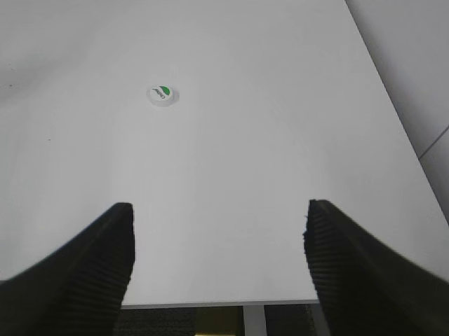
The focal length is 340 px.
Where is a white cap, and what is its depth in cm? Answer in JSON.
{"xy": [161, 96], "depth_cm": 45.8}
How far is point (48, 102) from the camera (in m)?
0.44
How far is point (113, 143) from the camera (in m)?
0.42
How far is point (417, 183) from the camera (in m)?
0.43
